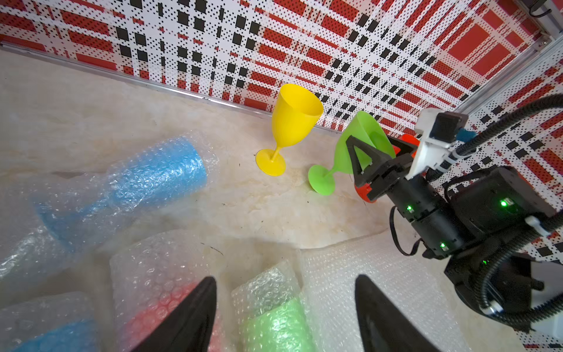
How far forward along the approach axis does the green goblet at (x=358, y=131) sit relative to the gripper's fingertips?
Approximately 26.3 cm.

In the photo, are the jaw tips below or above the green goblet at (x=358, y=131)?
Below.

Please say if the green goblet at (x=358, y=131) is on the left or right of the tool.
Right.

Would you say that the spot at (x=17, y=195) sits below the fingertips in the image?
No.

